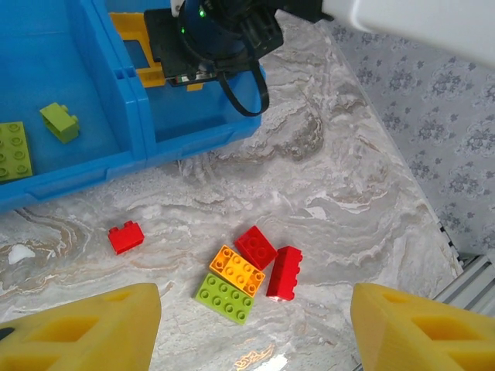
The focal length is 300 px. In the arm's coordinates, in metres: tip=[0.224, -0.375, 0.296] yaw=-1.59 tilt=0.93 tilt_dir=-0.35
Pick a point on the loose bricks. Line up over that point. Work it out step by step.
Loose bricks: at (237, 270)
Going straight down, the gripper lands at: (155, 314)
Error right in the image ≈ 0.085 m
Error up in the image ≈ 0.050 m
Image right, in the arm's axes = (cos(yaw), sin(yaw)) = (cos(-1.59), sin(-1.59)) = (-0.019, -1.000)
Image up, in the arm's axes = (-sin(yaw), cos(yaw)) = (1.000, -0.019)
Move = error right × image right + error up × image up = 0.085 × (-0.019, -1.000) + 0.050 × (1.000, -0.019) = (0.048, -0.086) m
New position = tip + move = (0.224, -0.375) + (0.048, -0.086) = (0.272, -0.461) m
Distance to move = √(0.048² + (-0.086)²) = 0.098 m
Lined up already (within 0.02 m)? 0.098 ≥ 0.02, so no
